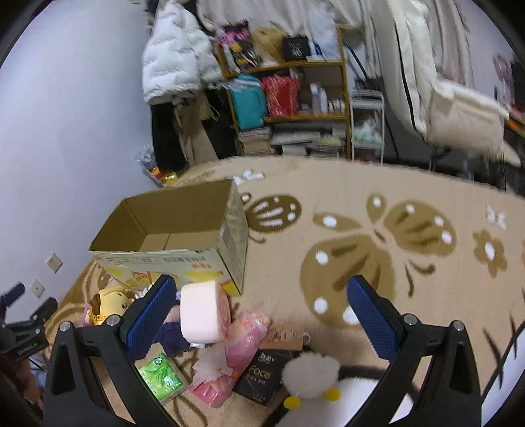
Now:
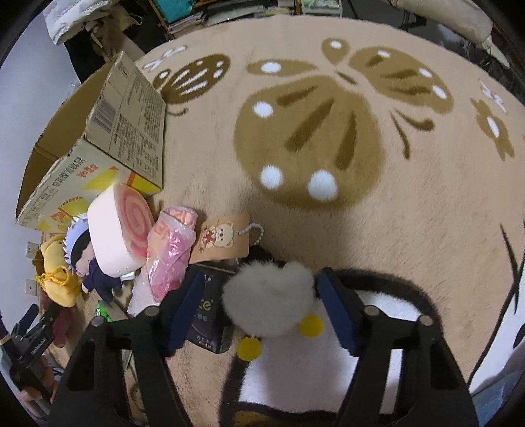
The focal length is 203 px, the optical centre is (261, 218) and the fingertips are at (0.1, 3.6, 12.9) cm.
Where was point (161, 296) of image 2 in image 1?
[233, 364]
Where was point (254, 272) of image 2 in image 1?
[307, 357]
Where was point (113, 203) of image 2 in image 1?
[213, 294]
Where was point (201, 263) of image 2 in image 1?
[268, 350]
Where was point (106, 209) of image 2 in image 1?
[203, 295]
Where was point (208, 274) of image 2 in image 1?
[273, 356]
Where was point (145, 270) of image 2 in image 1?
[222, 345]
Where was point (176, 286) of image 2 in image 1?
[248, 360]
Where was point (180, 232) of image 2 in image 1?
[260, 328]
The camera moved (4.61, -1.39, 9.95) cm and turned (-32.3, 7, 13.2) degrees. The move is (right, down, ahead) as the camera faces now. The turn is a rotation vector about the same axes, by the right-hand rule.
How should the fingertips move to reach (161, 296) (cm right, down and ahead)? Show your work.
Match in image 1: (233, 364)
Lens distortion: too large to triangulate
Depth by eye ≈ 13.5 cm
Right of the camera ≈ -7.8 cm
Down from the camera ≈ 6.1 cm
From the fingertips = (right, down, depth) - fingertips = (-7.8, 6.1, 13.5) - (0.1, 3.6, 12.9) = (-7.9, 2.5, 0.6) cm
Would the fingertips close on that exact spot? no
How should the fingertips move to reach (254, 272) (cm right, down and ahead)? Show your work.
Match in image 1: (307, 357)
Lens distortion: too large to triangulate
Depth by eye ≈ 12.0 cm
Right of the camera = (x - centre x) · depth / focal length = (254 - 261) · 12.0 / 203 = -0.4 cm
Down from the camera = (y - centre y) · depth / focal length = (272 - 218) · 12.0 / 203 = 3.2 cm
From the fingertips = (right, down, depth) - fingertips = (-0.4, 3.2, 12.0) - (0.1, 3.6, 12.9) = (-0.5, -0.4, -0.9) cm
Would the fingertips close on that exact spot? yes
